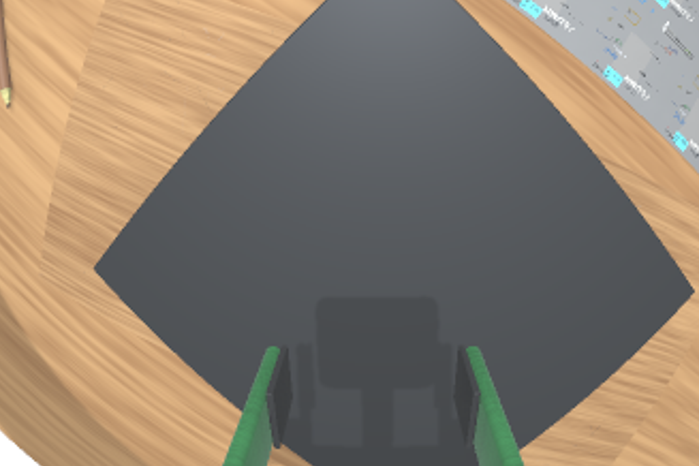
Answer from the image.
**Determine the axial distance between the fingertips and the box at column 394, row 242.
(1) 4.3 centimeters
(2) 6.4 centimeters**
2

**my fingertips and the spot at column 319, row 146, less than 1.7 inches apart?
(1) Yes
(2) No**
2

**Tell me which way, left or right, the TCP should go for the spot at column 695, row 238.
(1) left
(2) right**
2

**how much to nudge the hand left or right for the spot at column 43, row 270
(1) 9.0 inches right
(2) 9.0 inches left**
2

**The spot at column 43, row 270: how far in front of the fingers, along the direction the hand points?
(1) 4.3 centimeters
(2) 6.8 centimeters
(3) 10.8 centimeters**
3

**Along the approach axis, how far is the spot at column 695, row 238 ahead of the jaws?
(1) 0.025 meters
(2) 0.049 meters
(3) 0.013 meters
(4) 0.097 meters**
4

